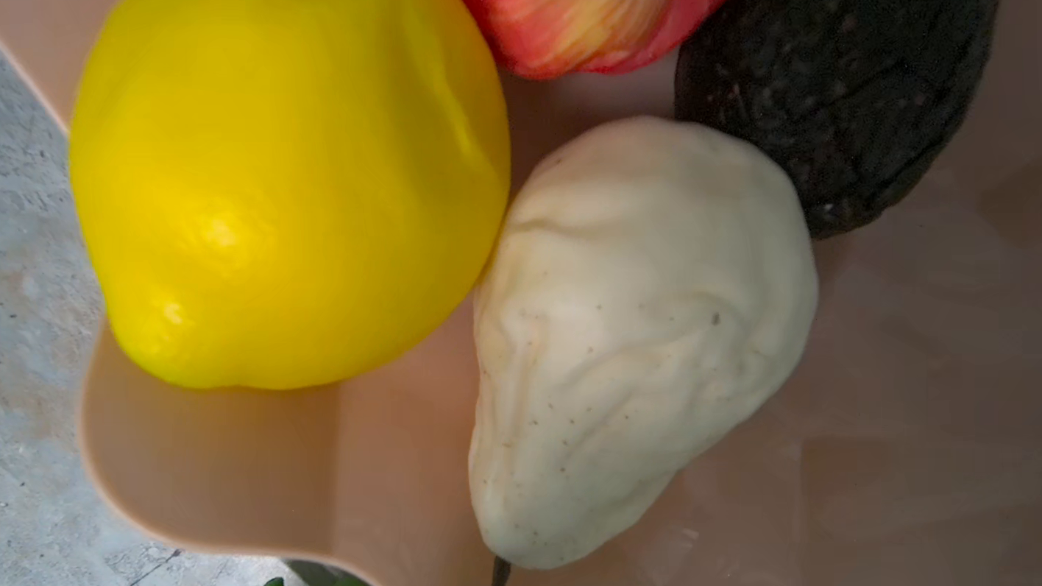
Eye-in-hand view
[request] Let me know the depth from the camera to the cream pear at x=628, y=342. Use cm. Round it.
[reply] The depth is 8 centimeters.
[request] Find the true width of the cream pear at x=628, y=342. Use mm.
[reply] roughly 53 millimeters
